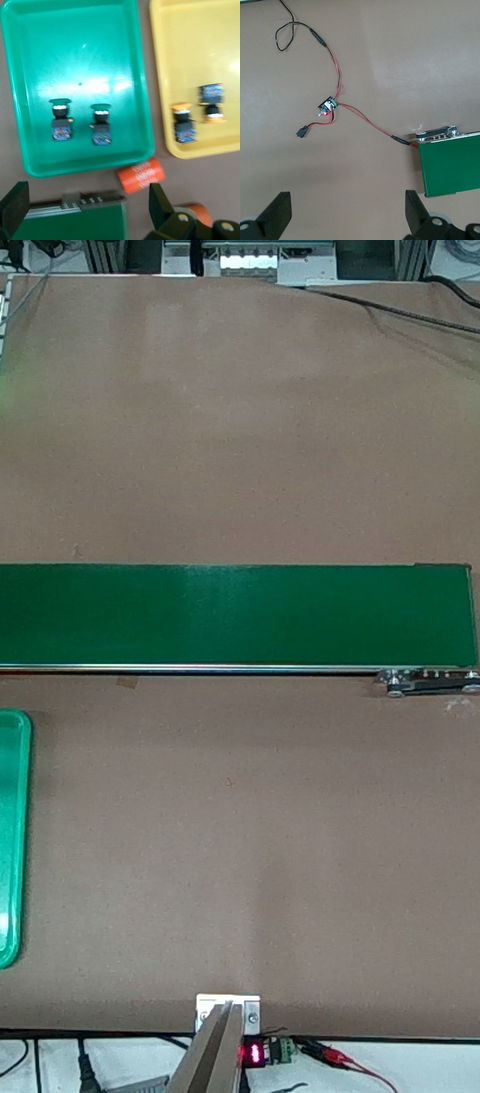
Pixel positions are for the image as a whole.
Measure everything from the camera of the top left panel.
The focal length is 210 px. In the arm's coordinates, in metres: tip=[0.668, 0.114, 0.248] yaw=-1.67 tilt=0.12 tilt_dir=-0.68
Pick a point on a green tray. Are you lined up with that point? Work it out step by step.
Green tray: at (19, 81)
Spot straight below the gripper: (89, 141)
Error right in the image ~ -0.131 m
Error up in the image ~ 0.120 m
Image right, in the arm's axes = (cos(yaw), sin(yaw)) = (cos(-1.67), sin(-1.67)) = (-0.099, -0.995)
Image up, in the arm's axes = (-sin(yaw), cos(yaw)) = (0.995, -0.099)
Move = error right * image right + error up * image up = -0.131 * (-0.099, -0.995) + 0.120 * (0.995, -0.099) = (0.132, 0.118) m
Goal = tip + move = (0.668, 0.114) + (0.132, 0.118) = (0.800, 0.232) m
Length of the move = sqrt(0.132**2 + 0.118**2) = 0.177 m
Lined up (within 0.02 m)? 0.177 >= 0.02, so no
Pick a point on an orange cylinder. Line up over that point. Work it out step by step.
Orange cylinder: at (141, 174)
Spot straight below the gripper: (89, 141)
Error right in the image ~ 0.097 m
Error up in the image ~ -0.061 m
Image right, in the arm's axes = (cos(yaw), sin(yaw)) = (cos(-1.67), sin(-1.67)) = (-0.099, -0.995)
Image up, in the arm's axes = (-sin(yaw), cos(yaw)) = (0.995, -0.099)
Move = error right * image right + error up * image up = 0.097 * (-0.099, -0.995) + (-0.061) * (0.995, -0.099) = (-0.070, -0.090) m
Goal = tip + move = (0.668, 0.114) + (-0.070, -0.090) = (0.598, 0.024) m
Length of the move = sqrt((-0.070)**2 + (-0.090)**2) = 0.114 m
Lined up before moving (within 0.02 m)? 0.114 >= 0.02, so no
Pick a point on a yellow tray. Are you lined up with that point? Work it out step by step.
Yellow tray: at (167, 49)
Spot straight below the gripper: (89, 141)
Error right in the image ~ 0.158 m
Error up in the image ~ 0.185 m
Image right, in the arm's axes = (cos(yaw), sin(yaw)) = (cos(-1.67), sin(-1.67)) = (-0.099, -0.995)
Image up, in the arm's axes = (-sin(yaw), cos(yaw)) = (0.995, -0.099)
Move = error right * image right + error up * image up = 0.158 * (-0.099, -0.995) + 0.185 * (0.995, -0.099) = (0.168, -0.176) m
Goal = tip + move = (0.668, 0.114) + (0.168, -0.176) = (0.836, -0.062) m
Length of the move = sqrt(0.168**2 + (-0.176)**2) = 0.243 m
Lined up (within 0.02 m)? 0.243 >= 0.02, so no
